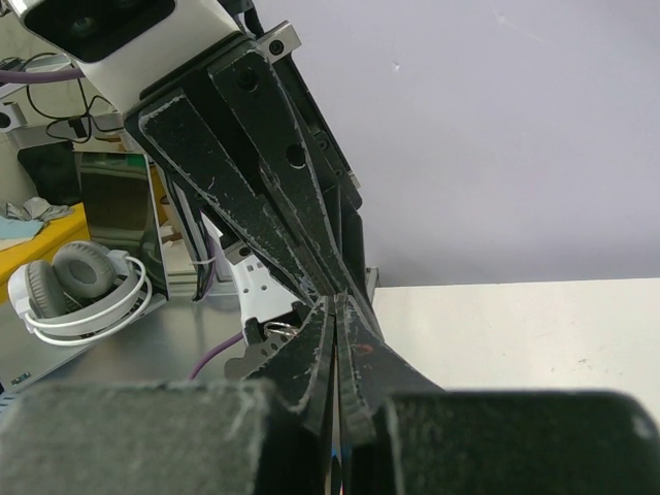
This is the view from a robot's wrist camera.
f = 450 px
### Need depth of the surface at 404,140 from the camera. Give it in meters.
approx. 0.63 m

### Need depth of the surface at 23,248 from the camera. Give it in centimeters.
approx. 218 cm

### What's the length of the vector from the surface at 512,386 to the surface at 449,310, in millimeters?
approx. 150 mm

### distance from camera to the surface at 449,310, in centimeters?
approx. 61 cm

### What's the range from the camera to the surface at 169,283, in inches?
approx. 30 in

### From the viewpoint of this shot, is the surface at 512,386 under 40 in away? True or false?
true

